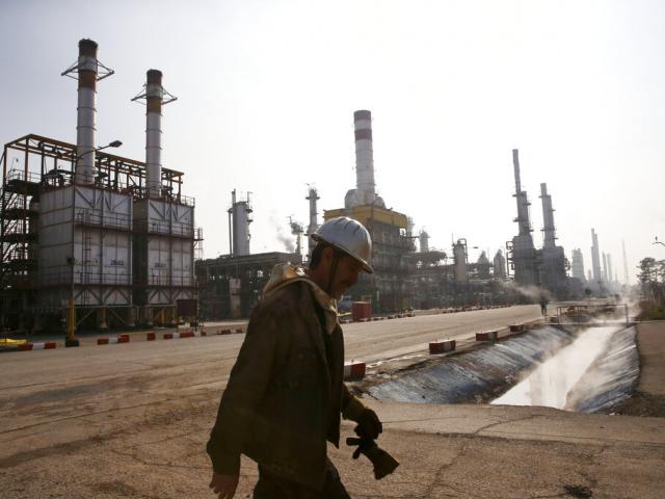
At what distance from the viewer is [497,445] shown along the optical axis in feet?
16.8

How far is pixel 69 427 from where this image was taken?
19.9ft

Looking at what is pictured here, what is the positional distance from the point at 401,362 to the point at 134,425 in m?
7.69

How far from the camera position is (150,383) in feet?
31.0

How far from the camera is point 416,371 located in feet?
36.8

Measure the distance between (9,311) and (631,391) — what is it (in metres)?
36.0

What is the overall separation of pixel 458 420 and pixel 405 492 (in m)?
2.83

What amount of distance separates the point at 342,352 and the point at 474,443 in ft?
12.2

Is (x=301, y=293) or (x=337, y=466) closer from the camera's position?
(x=301, y=293)

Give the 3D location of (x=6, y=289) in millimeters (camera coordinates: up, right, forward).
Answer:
(-2682, -21839, 31359)

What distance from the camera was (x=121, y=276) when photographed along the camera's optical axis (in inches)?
1265

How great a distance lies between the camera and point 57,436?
224 inches

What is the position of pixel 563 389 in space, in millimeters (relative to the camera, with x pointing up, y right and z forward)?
(-4143, 6854, 13867)

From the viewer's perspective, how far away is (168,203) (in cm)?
3659

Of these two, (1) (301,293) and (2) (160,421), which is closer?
(1) (301,293)

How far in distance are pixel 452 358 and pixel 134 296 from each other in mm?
28091

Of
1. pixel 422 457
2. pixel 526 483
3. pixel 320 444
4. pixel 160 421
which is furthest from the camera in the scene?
pixel 160 421

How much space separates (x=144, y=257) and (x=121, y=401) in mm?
29064

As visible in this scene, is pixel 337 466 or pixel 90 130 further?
pixel 90 130

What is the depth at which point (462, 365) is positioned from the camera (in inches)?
511

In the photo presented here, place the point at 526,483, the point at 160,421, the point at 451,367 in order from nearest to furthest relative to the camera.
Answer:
the point at 526,483 < the point at 160,421 < the point at 451,367

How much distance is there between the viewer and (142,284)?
33.9 m

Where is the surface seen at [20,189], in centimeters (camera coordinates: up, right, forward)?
(408, -2130, 3191)
